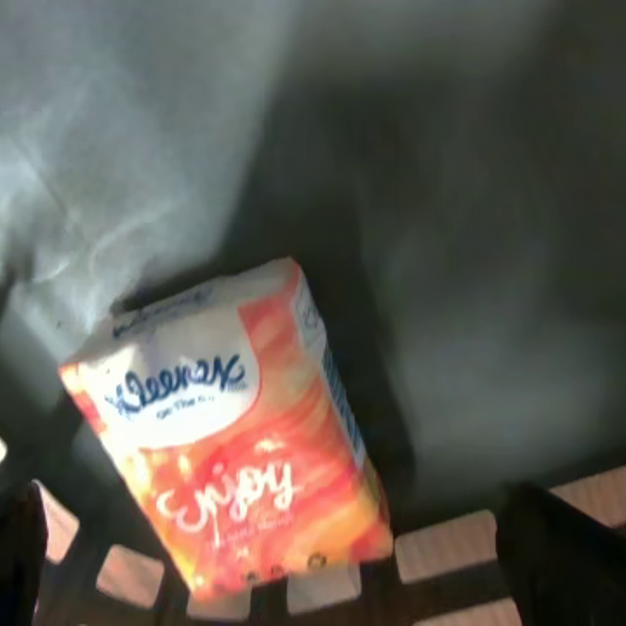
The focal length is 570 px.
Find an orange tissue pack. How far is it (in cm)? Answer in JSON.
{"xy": [204, 385], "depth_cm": 11.2}
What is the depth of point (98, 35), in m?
0.114
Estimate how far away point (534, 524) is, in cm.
8.3
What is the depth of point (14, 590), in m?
0.090
